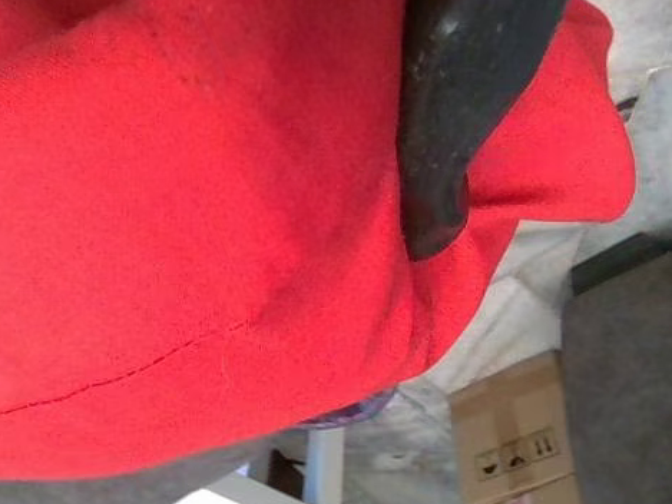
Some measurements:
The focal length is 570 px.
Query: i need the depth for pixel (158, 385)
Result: Around 6.9 cm.
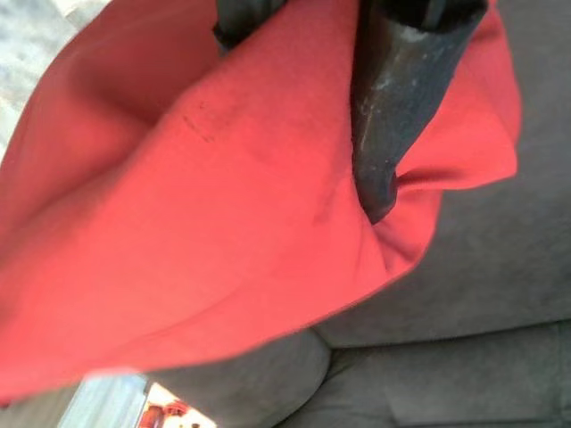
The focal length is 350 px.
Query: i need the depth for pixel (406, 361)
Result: Around 56.6 cm.
